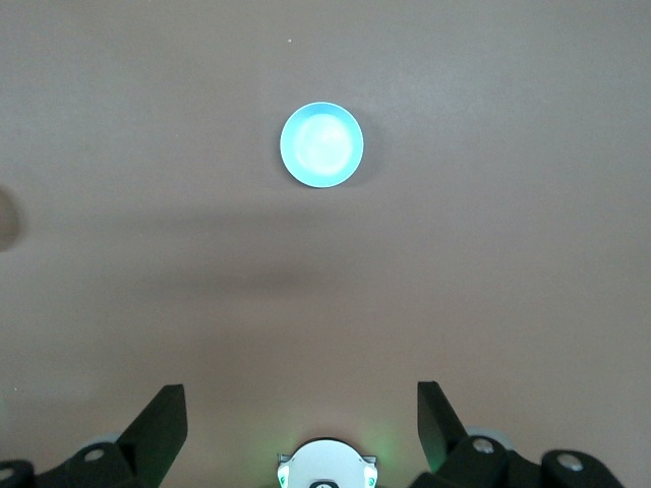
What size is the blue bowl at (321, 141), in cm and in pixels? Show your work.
Actual size ≈ 12.4 cm
Opposite edges: (291, 114), (351, 174)
Apparent size = √((351 - 291)² + (174 - 114)²) = 85 px
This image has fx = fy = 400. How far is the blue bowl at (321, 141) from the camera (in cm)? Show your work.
Distance = focal length × actual size / apparent size = 400 × 12.4 / 85 = 58.4 cm
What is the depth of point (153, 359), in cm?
71.9
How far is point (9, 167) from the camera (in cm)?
64.0
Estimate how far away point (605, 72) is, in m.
0.558
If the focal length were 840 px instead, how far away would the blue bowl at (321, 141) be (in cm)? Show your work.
Distance = focal length × actual size / apparent size = 840 × 12.4 / 85 = 122.5 cm
